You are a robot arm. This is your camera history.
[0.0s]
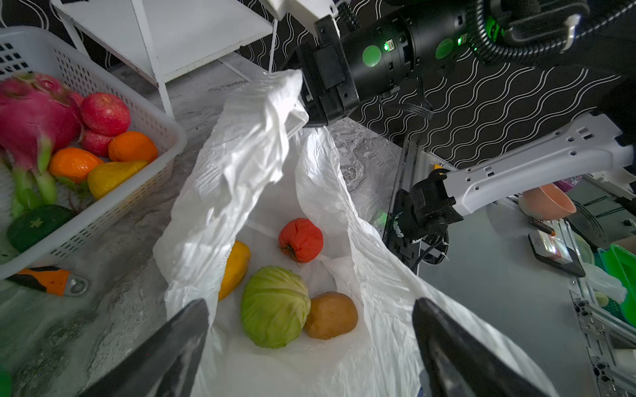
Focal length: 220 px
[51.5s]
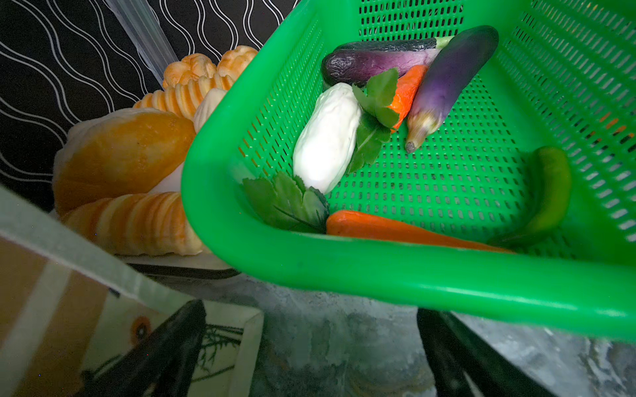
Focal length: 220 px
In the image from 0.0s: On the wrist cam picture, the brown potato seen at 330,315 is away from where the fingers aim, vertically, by 21.9 centimetres down.
